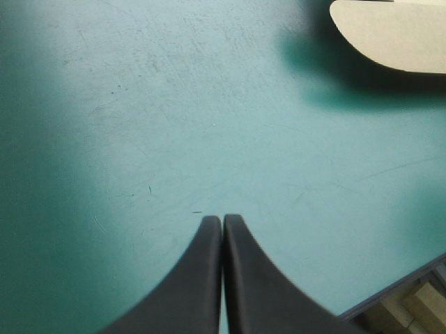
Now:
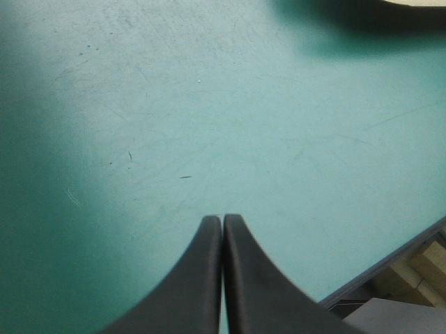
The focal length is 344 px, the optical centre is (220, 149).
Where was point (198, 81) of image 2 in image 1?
[213, 125]
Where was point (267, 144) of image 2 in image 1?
[271, 187]
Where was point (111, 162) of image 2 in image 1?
[133, 194]
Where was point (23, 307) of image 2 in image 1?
[51, 319]
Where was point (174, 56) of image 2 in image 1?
[193, 100]
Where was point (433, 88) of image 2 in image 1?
[422, 146]
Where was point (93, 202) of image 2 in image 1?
[115, 228]
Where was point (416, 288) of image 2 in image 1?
[407, 328]
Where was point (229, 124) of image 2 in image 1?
[238, 166]
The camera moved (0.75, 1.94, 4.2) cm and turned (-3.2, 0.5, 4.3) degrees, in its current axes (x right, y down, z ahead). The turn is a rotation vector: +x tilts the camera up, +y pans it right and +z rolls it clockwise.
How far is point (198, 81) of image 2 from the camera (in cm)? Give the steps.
In image 1: (213, 125)
Lens distortion: small
Corrected for the turn = (213, 125) rotated by (3.2, -0.5, -4.3) degrees = (207, 106)
Shift in y = 106 - 81 = 25 px
Pixels from centre = 106 - 149 = -43 px
Depth = (focal length * move down - pixels from centre * move ahead) / shift = (344 * 1.94 - (-43) * 4.2) / 25 = (667.36 - (-180.6)) / 25 = 847.96 / 25 = 33.9 cm
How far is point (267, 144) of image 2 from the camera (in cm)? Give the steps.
In image 1: (271, 187)
Lens distortion: small
Corrected for the turn = (271, 187) rotated by (3.2, -0.5, -4.3) degrees = (270, 164)
Shift in y = 164 - 144 = 20 px
Pixels from centre = 164 - 149 = 15 px
Depth = (focal length * move down - pixels from centre * move ahead) / shift = (344 * 1.94 - 15 * 4.2) / 20 = (667.36 - 63) / 20 = 604.36 / 20 = 30.2 cm
